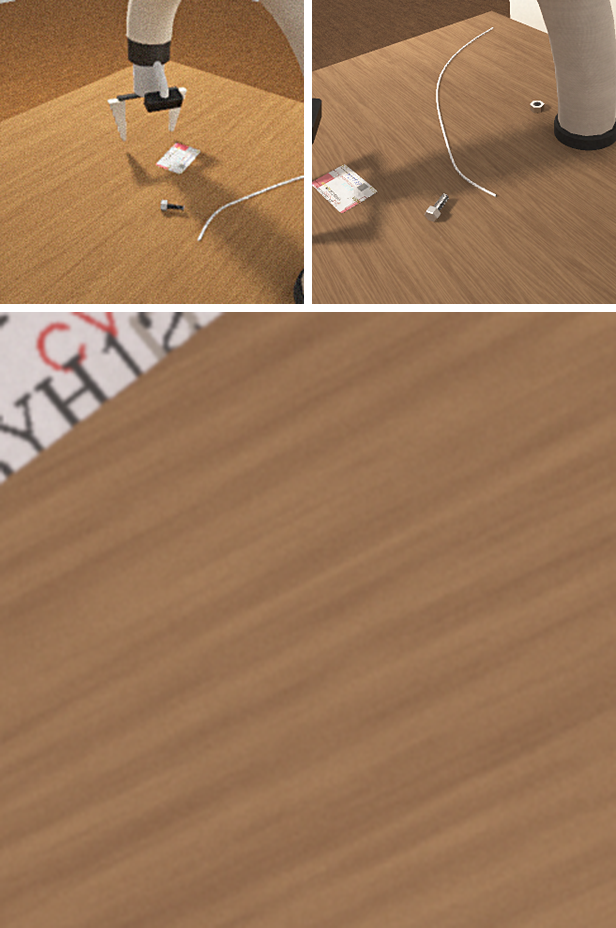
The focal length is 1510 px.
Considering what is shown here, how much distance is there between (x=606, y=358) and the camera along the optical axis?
0.113 meters

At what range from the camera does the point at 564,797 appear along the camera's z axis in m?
0.124

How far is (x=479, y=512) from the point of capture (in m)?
0.117

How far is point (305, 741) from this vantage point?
12.4 centimetres

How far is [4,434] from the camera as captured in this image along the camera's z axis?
0.118 metres

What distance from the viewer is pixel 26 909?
0.429ft
